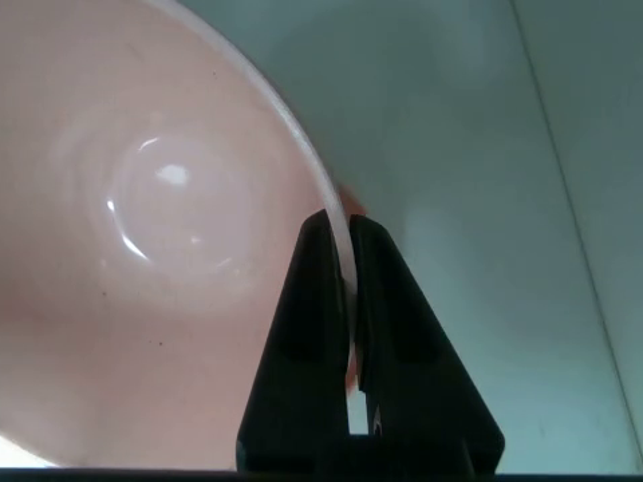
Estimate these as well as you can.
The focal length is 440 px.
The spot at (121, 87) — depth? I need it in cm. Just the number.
14.3
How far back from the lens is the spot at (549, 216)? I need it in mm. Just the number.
246
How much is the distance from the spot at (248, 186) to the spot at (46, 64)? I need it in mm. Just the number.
74
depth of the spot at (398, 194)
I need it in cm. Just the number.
25.7
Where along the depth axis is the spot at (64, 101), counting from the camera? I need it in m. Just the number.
0.146
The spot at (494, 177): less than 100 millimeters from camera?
nope
